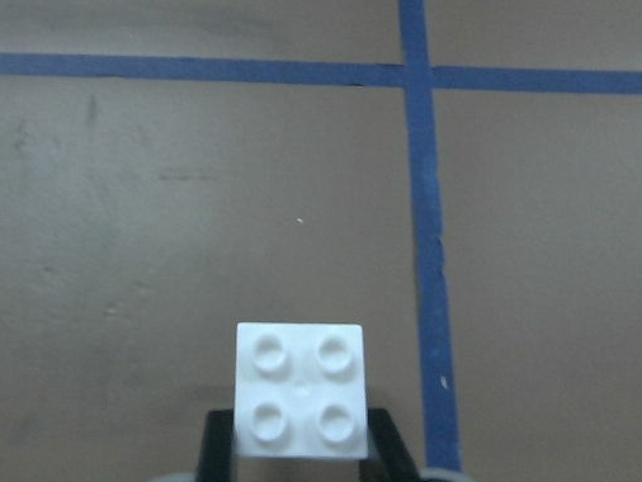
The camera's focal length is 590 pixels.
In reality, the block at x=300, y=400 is 3.1cm wide.
